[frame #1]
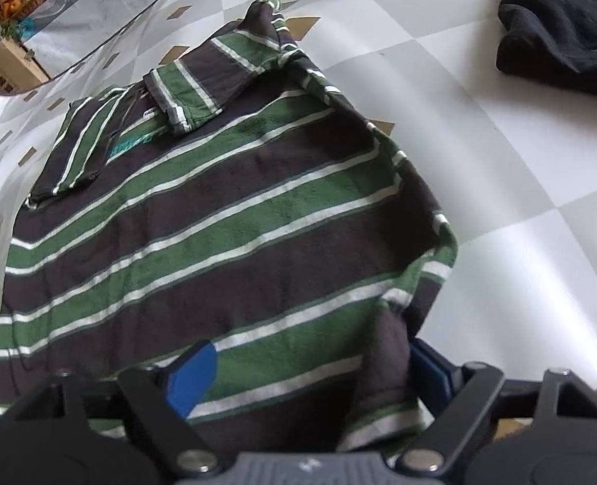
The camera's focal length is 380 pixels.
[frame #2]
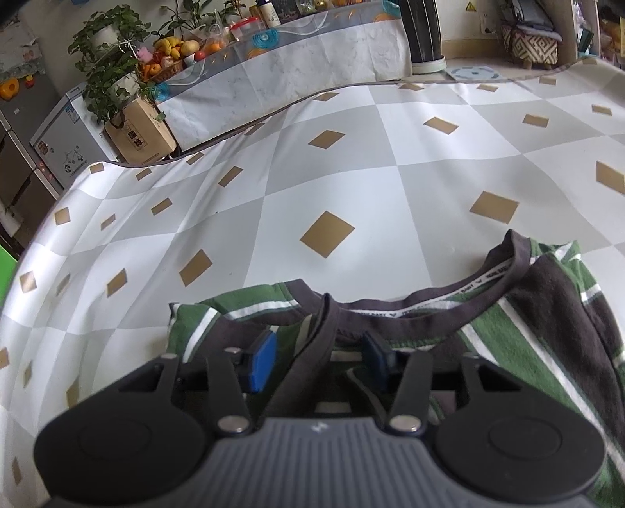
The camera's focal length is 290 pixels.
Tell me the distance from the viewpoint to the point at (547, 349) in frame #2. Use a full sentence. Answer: As far as I can tell, the point at (547, 349) in frame #2 is 4.6 inches from the camera.
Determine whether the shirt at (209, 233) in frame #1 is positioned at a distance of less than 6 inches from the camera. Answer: no
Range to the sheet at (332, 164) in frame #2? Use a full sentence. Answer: Seen from the camera, the sheet at (332, 164) in frame #2 lies at a depth of 13.7 inches.
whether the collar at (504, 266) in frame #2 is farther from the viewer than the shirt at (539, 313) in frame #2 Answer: yes
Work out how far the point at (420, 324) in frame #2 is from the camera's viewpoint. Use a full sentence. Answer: The image puts the point at (420, 324) in frame #2 at a depth of 6.2 inches.
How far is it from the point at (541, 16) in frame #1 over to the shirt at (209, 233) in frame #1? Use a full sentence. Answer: Taking depth into account, the point at (541, 16) in frame #1 and the shirt at (209, 233) in frame #1 are 11.6 inches apart.
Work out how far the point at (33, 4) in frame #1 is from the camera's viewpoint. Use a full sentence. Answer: The estimated depth of the point at (33, 4) in frame #1 from the camera is 45.2 inches.
